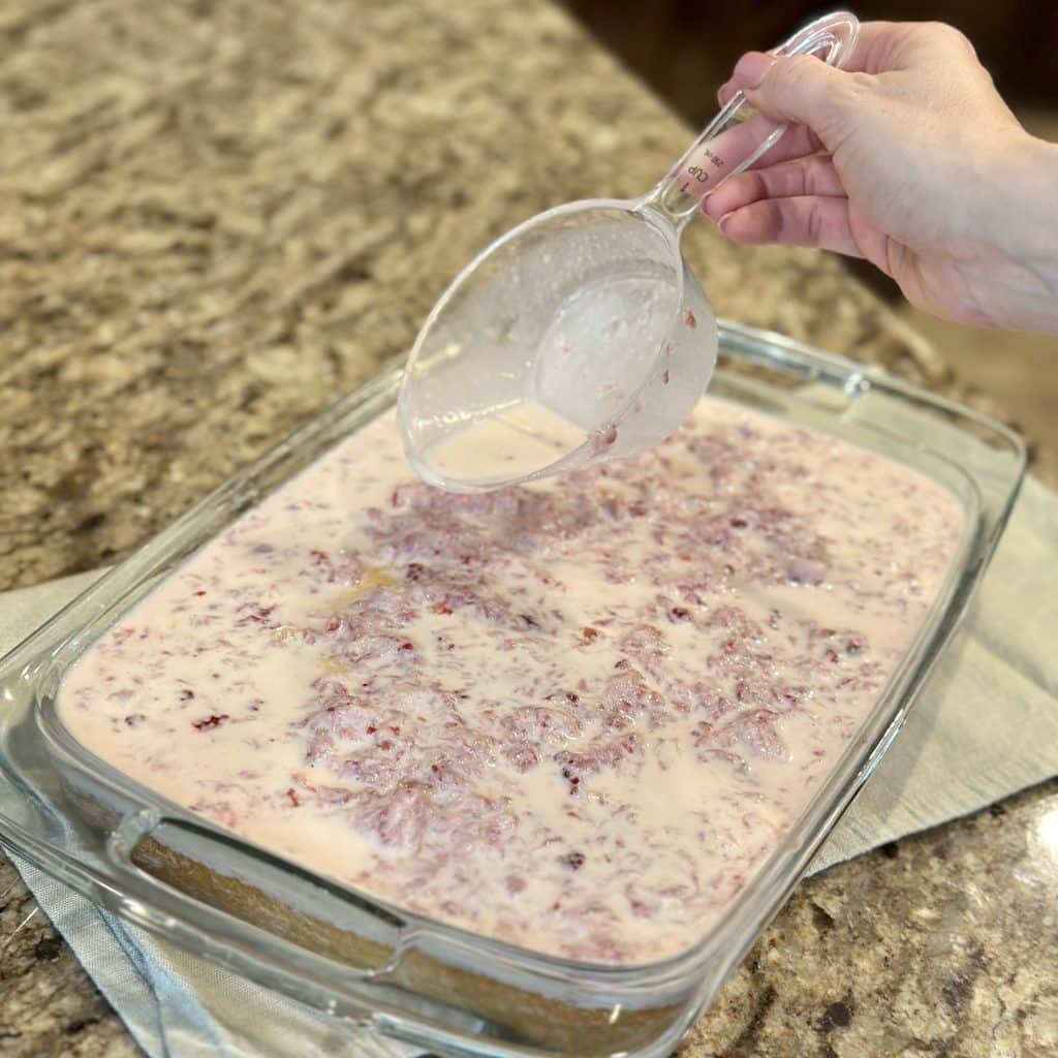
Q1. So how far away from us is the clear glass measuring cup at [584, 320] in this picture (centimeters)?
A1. By my estimate, the clear glass measuring cup at [584, 320] is 70.2 cm from the camera.

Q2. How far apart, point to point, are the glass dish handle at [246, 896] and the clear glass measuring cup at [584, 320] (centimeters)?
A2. The actual distance between the glass dish handle at [246, 896] and the clear glass measuring cup at [584, 320] is close to 22.7 cm.

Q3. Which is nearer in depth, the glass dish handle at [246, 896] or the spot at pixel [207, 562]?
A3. Of the glass dish handle at [246, 896] and the spot at pixel [207, 562], the shallower in depth is the glass dish handle at [246, 896].

